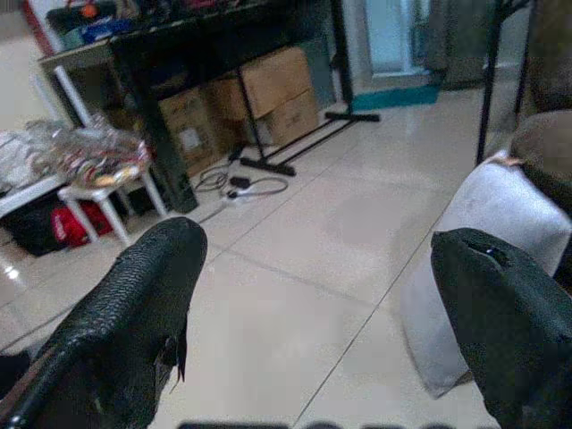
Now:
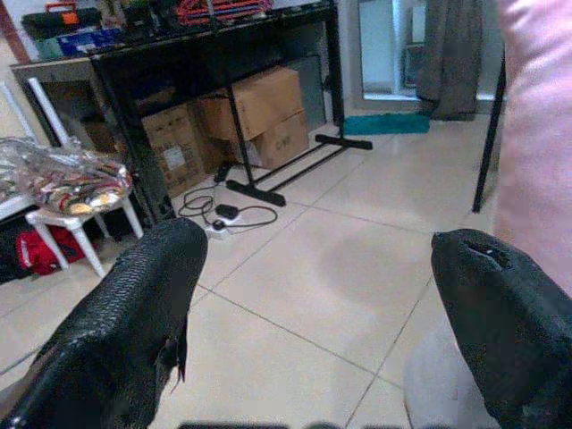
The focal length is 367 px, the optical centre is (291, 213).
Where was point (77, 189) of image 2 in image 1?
[101, 163]
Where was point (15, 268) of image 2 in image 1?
[51, 241]
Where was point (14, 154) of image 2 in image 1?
[45, 134]
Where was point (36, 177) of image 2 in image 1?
[65, 154]
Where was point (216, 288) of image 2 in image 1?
[230, 247]
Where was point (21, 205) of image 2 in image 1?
[53, 184]
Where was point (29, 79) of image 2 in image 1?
[55, 69]
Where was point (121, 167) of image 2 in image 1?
[141, 142]
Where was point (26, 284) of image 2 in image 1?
[61, 255]
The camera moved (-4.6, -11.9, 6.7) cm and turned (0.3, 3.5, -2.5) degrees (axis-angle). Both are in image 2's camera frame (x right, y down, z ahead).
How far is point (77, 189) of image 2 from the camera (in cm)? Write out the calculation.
Same point in image 1: (101, 163)
Lens distortion: small
Without the rotation = (101, 163) rotated by (-0.3, -3.5, 2.5) degrees = (74, 154)
Disparity in y = 154 - 189 = -35 px
Pixels from centre = 154 - 213 = -59 px
Depth = (focal length * move down - pixels from centre * move ahead) / disparity = (367 * (-11.9) - (-59) * 6.7) / (-35) = (-4367.3 - (-395.3)) / (-35) = -3972 / (-35) = 113.5 cm
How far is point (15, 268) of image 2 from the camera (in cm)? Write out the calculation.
Same point in image 1: (51, 241)
Lens distortion: small
Without the rotation = (51, 241) rotated by (-0.3, -3.5, 2.5) degrees = (16, 233)
Disparity in y = 233 - 268 = -35 px
Pixels from centre = 233 - 213 = 20 px
Depth = (focal length * move down - pixels from centre * move ahead) / disparity = (367 * (-11.9) - 20 * 6.7) / (-35) = (-4367.3 - 134) / (-35) = -4501.3 / (-35) = 128.6 cm
